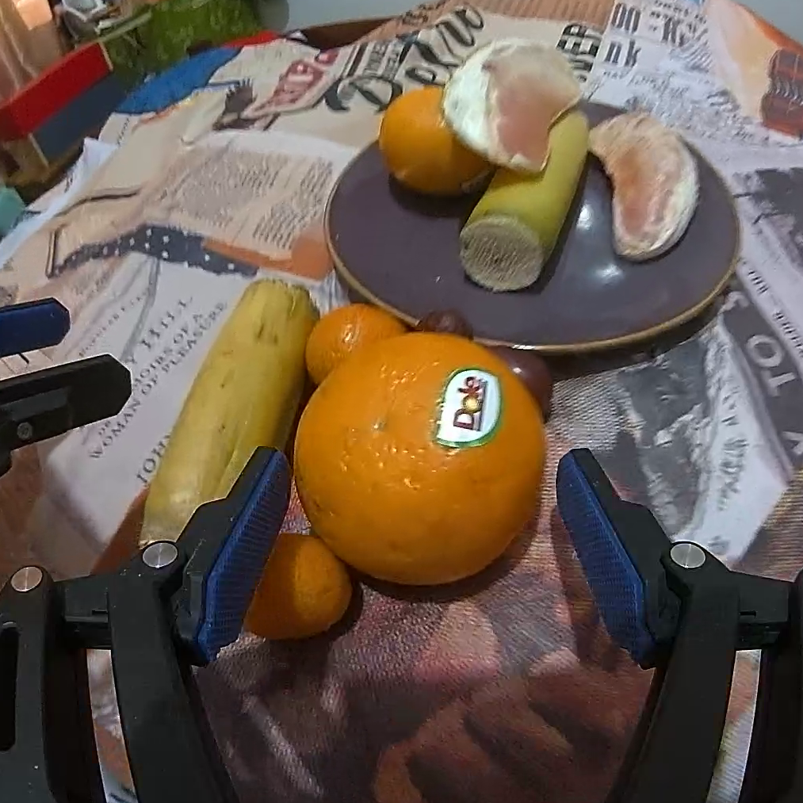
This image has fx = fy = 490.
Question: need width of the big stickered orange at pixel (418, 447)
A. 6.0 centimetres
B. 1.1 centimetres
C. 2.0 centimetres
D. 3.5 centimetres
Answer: A

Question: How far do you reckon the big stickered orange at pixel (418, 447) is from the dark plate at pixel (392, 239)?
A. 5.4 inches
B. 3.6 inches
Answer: A

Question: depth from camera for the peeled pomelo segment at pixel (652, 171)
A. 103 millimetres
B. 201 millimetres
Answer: B

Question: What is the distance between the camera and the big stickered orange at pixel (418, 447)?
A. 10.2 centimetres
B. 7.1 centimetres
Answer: A

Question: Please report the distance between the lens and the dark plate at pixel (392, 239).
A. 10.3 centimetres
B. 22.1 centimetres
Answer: B

